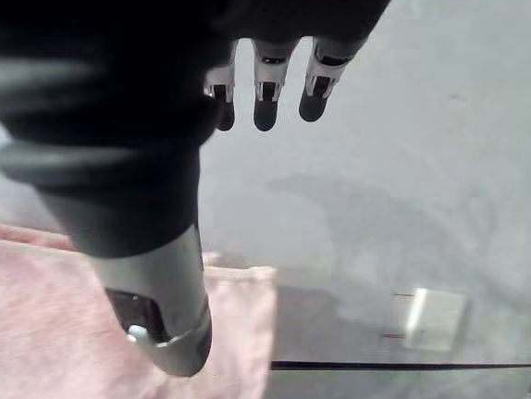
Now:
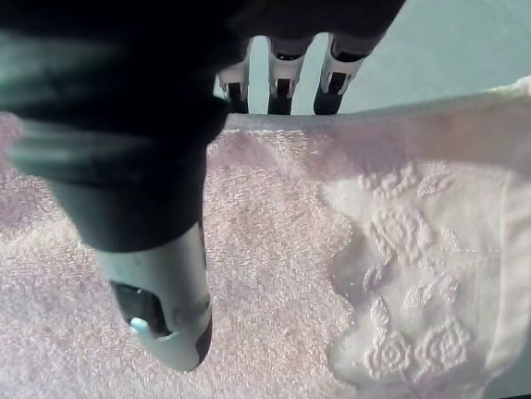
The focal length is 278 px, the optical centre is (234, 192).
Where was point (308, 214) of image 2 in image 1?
hidden
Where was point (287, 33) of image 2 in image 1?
on the gripper
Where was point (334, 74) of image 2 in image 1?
on the gripper
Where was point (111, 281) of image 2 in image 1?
on the gripper
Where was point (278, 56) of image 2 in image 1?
on the gripper
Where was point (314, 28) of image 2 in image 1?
on the gripper
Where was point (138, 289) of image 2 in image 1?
on the gripper
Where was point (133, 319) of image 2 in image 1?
on the gripper
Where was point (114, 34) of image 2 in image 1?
on the gripper
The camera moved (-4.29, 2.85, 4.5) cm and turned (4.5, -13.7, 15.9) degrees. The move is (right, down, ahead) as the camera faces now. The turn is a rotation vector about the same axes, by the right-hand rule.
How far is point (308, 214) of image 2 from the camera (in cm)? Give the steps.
Match in image 1: hidden, so can't triangulate
Estimated depth ~ 16.8 cm
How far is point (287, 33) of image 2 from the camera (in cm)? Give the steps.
Match in image 1: it moves with the camera, so can't triangulate
Estimated depth ~ 6.5 cm
